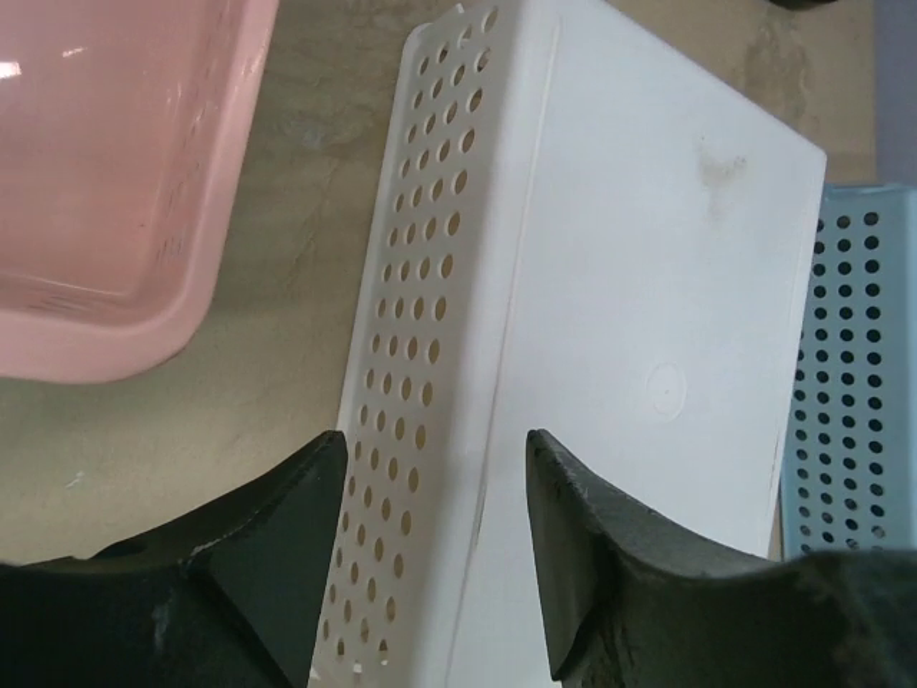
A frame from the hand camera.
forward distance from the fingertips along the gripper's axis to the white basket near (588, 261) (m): 0.073
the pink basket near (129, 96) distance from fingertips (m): 0.164
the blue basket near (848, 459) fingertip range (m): 0.363
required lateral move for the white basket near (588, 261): right
